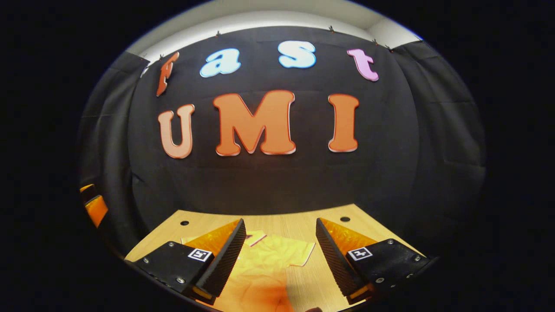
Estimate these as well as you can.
Is the camera more than 0.75 metres away from the spot at pixel (272,128)? Answer yes or no. Answer: No.
Distance, the tabletop at pixel (303,225) to the spot at pixel (222,74) in metres? Answer: Approximately 0.917 metres.
How much distance separates the camera from the tabletop at pixel (303,225) in metres? Answer: Approximately 0.581 metres.
